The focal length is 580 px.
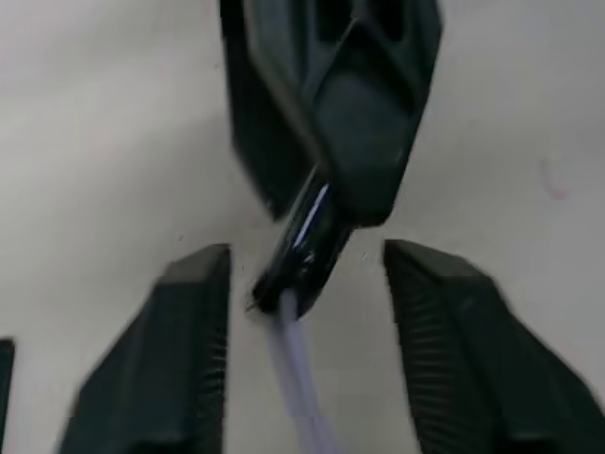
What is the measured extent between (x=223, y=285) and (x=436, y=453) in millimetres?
40

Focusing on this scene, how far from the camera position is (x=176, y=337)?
0.224 feet

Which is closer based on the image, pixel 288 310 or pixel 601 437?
pixel 601 437

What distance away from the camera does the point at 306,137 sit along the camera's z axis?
0.260 ft

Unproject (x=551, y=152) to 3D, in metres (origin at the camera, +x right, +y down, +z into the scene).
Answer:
(0.075, -0.023, 0.178)

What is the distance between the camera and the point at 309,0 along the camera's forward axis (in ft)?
0.25

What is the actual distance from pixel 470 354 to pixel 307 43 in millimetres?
44

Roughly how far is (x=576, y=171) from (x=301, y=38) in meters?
0.13

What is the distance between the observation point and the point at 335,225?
87mm

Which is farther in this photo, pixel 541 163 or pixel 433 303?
pixel 541 163

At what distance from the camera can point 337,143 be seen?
7.6 cm

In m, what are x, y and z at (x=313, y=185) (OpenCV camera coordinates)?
(0.001, -0.006, 0.087)

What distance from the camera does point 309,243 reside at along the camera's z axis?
90 mm

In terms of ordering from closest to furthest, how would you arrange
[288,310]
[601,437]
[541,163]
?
1. [601,437]
2. [288,310]
3. [541,163]

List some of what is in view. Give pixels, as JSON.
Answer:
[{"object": "thin pale-lavender flexible strap", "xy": [304, 404]}]

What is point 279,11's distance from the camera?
0.251 ft

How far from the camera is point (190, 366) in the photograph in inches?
2.53
